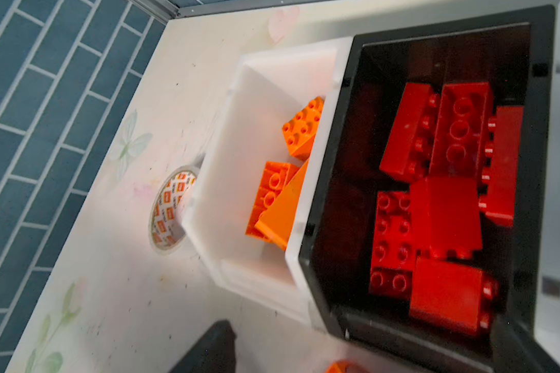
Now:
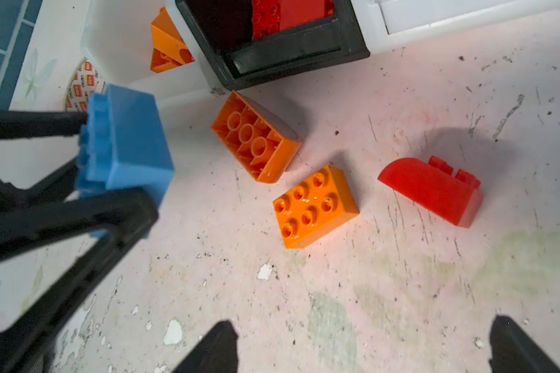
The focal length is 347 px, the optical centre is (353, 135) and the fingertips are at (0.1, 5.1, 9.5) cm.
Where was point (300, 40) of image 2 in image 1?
[441, 358]
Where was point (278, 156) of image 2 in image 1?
out of view
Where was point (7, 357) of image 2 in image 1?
out of view
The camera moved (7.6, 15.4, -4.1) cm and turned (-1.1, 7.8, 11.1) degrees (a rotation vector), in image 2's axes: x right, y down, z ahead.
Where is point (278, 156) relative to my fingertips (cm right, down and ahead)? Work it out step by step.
Same point in image 1: out of view, so can't triangulate
Estimated depth ≈ 22.6 cm
Right of the camera = (x − centre x) × depth / focal length = (278 − 353) × 22.6 / 347 = -4.9 cm
Down from the camera = (y − centre y) × depth / focal length = (156 − 135) × 22.6 / 347 = 1.4 cm
From the fingertips = (right, down, depth) − fingertips = (-4.9, 1.4, 22.6) − (0.1, 5.1, 9.5) = (-5.0, -3.7, 13.1) cm
Would closing now pinch that exact spot? no
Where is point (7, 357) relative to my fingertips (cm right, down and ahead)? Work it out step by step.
Same point in image 1: out of view, so can't triangulate
Estimated depth ≈ 9.7 cm
Right of the camera ≈ -9.8 cm
Down from the camera ≈ 5.8 cm
From the fingertips = (right, down, depth) − fingertips = (-9.8, 5.8, 9.7) − (0.1, 5.1, 9.5) = (-9.9, 0.7, 0.2) cm
Would closing now pinch that exact spot? no
